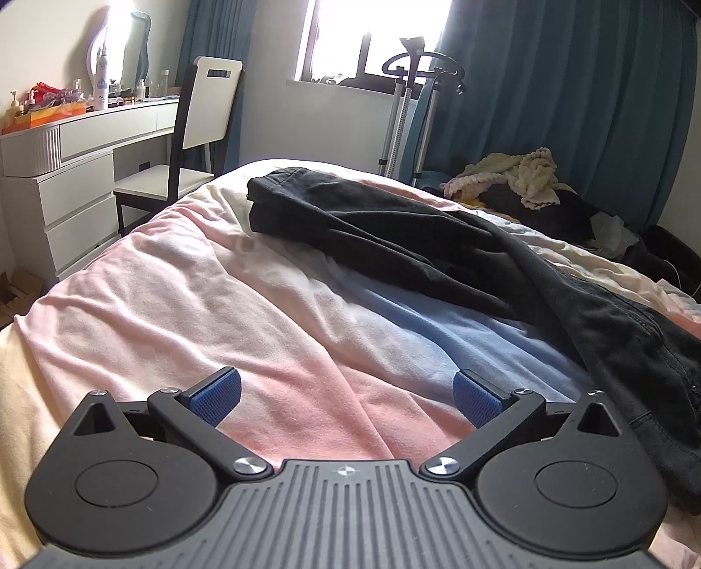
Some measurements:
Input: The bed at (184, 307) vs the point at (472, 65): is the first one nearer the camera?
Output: Yes
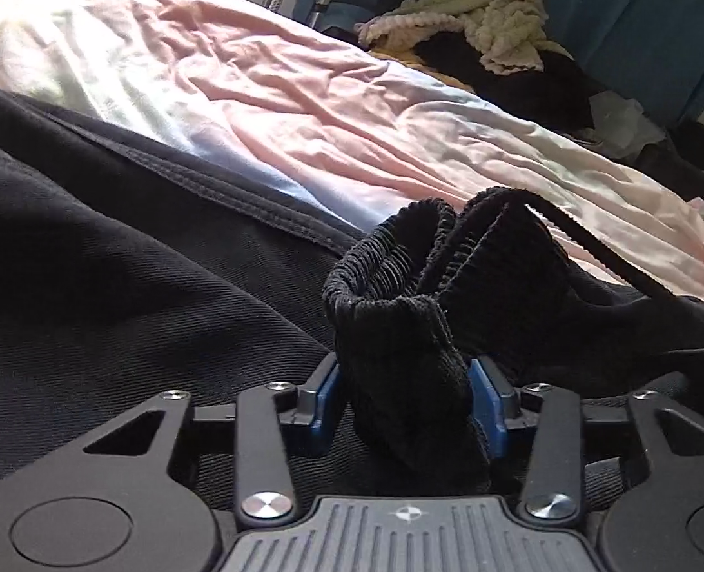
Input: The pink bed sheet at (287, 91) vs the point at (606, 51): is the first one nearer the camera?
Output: Yes
